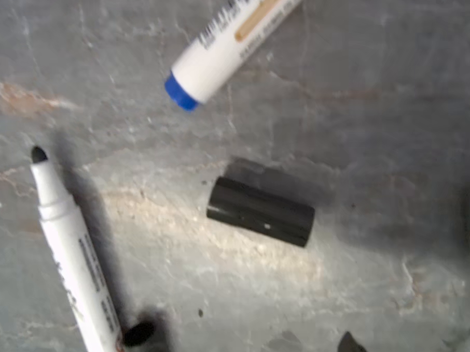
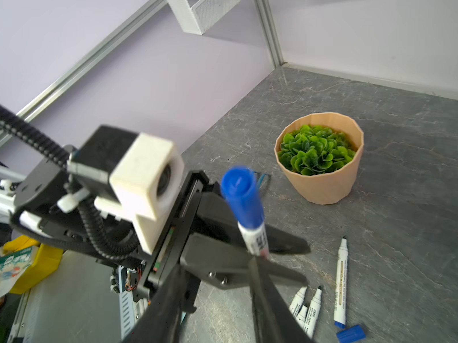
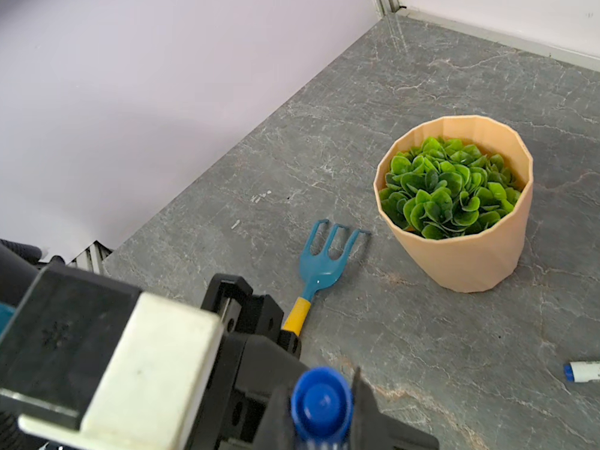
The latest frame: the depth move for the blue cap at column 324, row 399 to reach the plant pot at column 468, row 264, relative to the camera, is farther
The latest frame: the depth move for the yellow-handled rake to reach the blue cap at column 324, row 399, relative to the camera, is closer
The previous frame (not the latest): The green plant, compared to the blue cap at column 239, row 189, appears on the right side in the image.
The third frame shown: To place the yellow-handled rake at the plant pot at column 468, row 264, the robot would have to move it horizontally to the right in the image.
